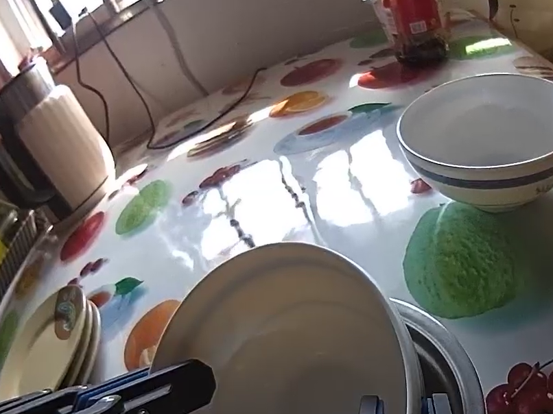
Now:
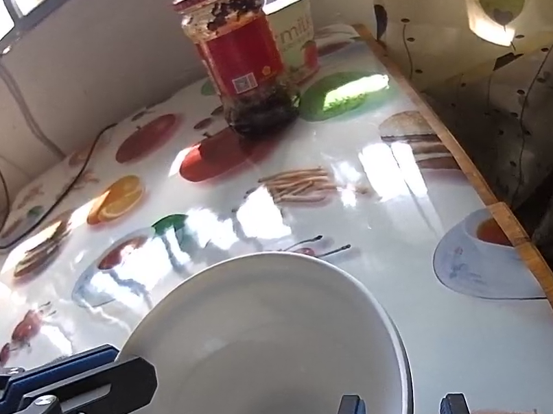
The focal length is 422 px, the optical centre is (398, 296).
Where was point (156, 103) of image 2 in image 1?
[306, 53]
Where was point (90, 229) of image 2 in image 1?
[277, 120]
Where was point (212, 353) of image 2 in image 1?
[459, 120]
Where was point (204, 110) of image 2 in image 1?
[362, 55]
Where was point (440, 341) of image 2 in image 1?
out of view
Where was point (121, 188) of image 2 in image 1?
[300, 97]
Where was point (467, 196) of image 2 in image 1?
out of view
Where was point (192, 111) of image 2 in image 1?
[349, 56]
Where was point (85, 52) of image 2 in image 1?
[243, 8]
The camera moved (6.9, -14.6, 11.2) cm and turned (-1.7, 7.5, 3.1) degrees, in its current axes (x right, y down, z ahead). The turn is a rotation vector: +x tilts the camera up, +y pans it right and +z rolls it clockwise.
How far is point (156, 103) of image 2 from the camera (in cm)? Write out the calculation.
Match in image 1: (306, 53)
Lens distortion: too large to triangulate
Depth by eye ~ 44.1 cm
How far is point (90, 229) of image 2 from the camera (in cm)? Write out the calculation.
Match in image 1: (277, 120)
Lens distortion: too large to triangulate
Depth by eye ~ 29.8 cm
